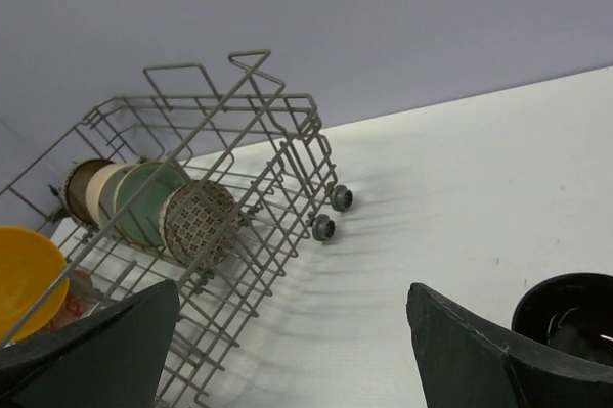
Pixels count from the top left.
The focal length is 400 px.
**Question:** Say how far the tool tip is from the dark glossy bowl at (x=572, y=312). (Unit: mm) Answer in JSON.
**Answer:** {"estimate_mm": 308}

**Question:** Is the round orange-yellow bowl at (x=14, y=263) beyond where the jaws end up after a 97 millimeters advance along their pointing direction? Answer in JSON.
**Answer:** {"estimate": true}

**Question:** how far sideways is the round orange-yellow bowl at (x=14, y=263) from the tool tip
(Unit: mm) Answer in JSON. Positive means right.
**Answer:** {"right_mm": -303}

